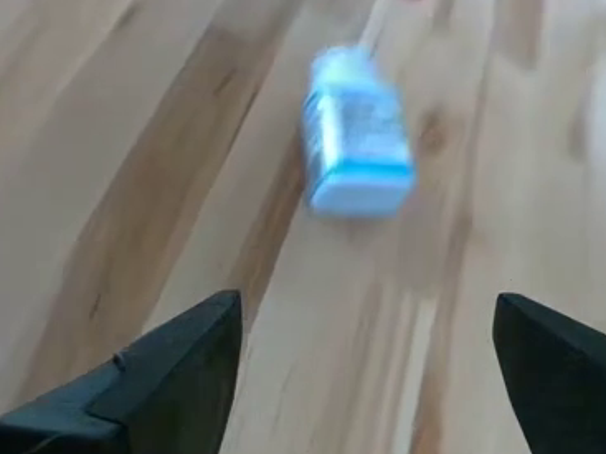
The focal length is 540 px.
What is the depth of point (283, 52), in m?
0.325
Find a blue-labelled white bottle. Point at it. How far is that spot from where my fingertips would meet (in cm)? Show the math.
Where the fingertips would meet: pixel (379, 319), depth ≈ 11.0 cm
Blue-labelled white bottle: pixel (357, 152), depth ≈ 26.1 cm
Ahead = object depth - fingertip depth = 26.1 - 11.0 = 15.1 cm
Right of the fingertips ≈ 0.3 cm
Down from the fingertips ≈ -5.4 cm
Distance = √(ahead² + right² + down²) = √(15.1² + 0.3² + (-5.4)²) = 16.0 cm
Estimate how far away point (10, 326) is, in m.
0.214
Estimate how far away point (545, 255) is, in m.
0.321
